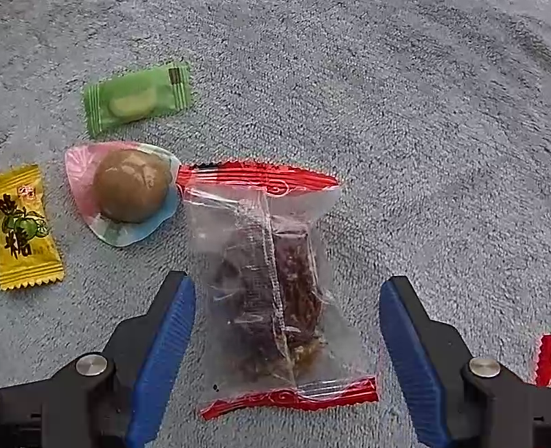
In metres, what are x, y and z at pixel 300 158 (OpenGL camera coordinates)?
(0.009, 0.024, -0.156)

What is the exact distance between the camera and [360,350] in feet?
0.45

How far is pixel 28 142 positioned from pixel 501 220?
198 millimetres

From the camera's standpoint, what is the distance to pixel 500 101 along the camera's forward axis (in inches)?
6.33

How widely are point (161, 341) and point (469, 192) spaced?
12.2cm

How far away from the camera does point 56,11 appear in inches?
7.16

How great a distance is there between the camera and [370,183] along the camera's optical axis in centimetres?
15.3

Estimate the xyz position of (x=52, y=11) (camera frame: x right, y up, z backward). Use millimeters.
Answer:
(-120, 109, -182)

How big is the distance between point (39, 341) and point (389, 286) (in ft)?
0.41

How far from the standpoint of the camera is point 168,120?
0.530ft

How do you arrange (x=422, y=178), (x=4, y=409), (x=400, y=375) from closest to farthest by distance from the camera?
(x=4, y=409), (x=400, y=375), (x=422, y=178)

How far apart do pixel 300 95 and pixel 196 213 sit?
6.8 centimetres

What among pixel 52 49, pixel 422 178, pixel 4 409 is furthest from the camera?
pixel 52 49

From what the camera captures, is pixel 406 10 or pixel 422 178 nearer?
pixel 422 178

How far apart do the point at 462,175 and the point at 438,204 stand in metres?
0.02

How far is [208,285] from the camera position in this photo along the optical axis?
144 millimetres

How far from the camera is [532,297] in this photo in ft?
0.45

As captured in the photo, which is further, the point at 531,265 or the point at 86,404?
the point at 531,265

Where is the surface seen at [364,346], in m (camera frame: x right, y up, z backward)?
(0.029, -0.042, -0.137)

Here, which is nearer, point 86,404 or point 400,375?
point 86,404

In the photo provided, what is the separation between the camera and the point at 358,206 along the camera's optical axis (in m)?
0.15

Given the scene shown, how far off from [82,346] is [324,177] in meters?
0.11

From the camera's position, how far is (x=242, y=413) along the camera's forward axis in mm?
131
